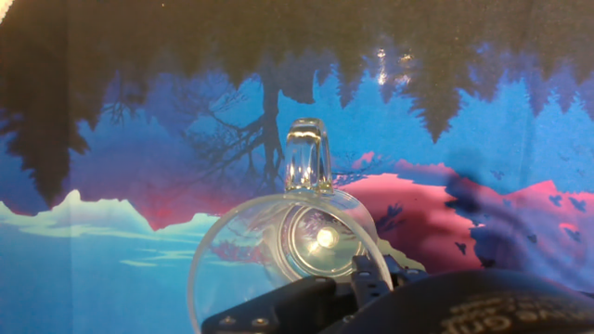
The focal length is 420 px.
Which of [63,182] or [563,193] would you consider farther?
[63,182]

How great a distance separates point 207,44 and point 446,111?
0.236 metres

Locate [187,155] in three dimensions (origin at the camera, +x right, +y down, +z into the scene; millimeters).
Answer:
(-116, -14, 424)

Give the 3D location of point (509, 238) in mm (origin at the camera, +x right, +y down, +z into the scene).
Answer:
(191, 65, 391)

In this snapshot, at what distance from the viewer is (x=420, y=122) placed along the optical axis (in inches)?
15.38

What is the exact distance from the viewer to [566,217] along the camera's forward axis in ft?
1.256

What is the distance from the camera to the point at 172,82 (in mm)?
418

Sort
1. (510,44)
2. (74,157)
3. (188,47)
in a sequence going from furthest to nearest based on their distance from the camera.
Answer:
1. (74,157)
2. (188,47)
3. (510,44)

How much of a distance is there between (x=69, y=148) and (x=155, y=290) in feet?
0.570

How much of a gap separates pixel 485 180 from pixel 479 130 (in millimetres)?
47

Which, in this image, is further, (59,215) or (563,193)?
(59,215)

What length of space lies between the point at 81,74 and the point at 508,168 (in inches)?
16.79

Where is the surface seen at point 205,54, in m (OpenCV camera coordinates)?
(-0.095, -0.112, 0.411)

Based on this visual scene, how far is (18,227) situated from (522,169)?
1.701ft

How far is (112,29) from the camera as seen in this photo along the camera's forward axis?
1.378ft

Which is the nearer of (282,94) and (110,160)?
(282,94)

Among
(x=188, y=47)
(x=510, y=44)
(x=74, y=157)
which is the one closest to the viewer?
(x=510, y=44)

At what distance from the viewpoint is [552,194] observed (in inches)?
15.04

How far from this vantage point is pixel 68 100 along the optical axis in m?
0.434

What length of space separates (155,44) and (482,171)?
1.103 feet

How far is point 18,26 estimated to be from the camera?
0.432 metres

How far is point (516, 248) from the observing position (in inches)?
15.42

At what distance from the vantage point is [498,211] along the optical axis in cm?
39.0
